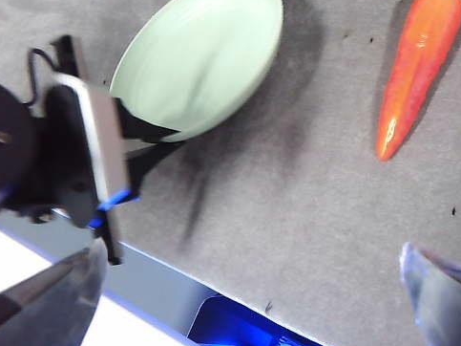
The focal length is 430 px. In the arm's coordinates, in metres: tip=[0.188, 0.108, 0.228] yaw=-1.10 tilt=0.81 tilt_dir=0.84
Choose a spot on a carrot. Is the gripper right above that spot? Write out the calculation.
Carrot: at (417, 58)
Where the gripper would land: (356, 304)
Offset right in the image ≈ 0.064 m
Offset up in the image ≈ 0.176 m
Image right, in the arm's axes = (cos(yaw), sin(yaw)) = (cos(-1.10), sin(-1.10)) = (0.454, -0.891)
Image up, in the arm's axes = (-sin(yaw), cos(yaw)) = (0.891, 0.454)
Move = offset right × image right + offset up × image up = 0.064 × (0.454, -0.891) + 0.176 × (0.891, 0.454) = (0.186, 0.023) m
New position = tip + move = (0.188, 0.108) + (0.186, 0.023) = (0.374, 0.131) m
Distance to move = √(0.186² + 0.023²) = 0.187 m
Lined up (within 0.02 m)? 0.187 ≥ 0.02, so no
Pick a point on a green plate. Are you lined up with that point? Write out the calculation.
Green plate: at (201, 48)
Where the gripper would land: (356, 304)
Offset right in the image ≈ -0.137 m
Offset up in the image ≈ 0.253 m
Image right, in the arm's axes = (cos(yaw), sin(yaw)) = (cos(-1.10), sin(-1.10)) = (0.454, -0.891)
Image up, in the arm's axes = (-sin(yaw), cos(yaw)) = (0.891, 0.454)
Move = offset right × image right + offset up × image up = -0.137 × (0.454, -0.891) + 0.253 × (0.891, 0.454) = (0.163, 0.237) m
New position = tip + move = (0.188, 0.108) + (0.163, 0.237) = (0.351, 0.345) m
Distance to move = √(0.163² + 0.237²) = 0.288 m
Lined up (within 0.02 m)? 0.288 ≥ 0.02, so no
